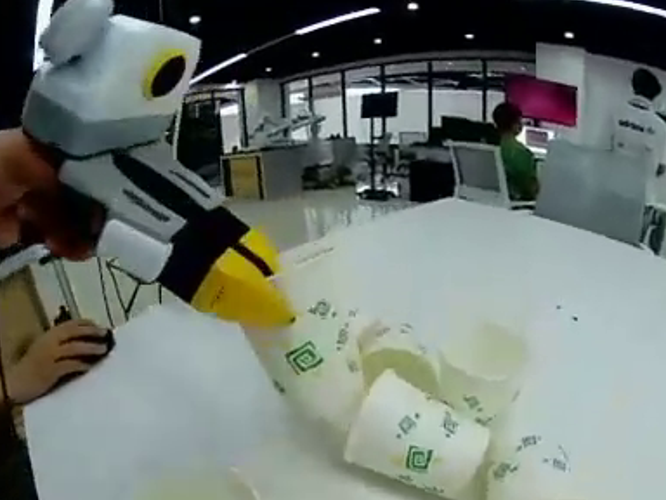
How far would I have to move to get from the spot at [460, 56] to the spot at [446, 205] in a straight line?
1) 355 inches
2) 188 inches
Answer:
2
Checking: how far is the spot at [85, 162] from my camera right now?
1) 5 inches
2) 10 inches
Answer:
1
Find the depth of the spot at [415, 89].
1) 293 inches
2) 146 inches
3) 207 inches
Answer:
3
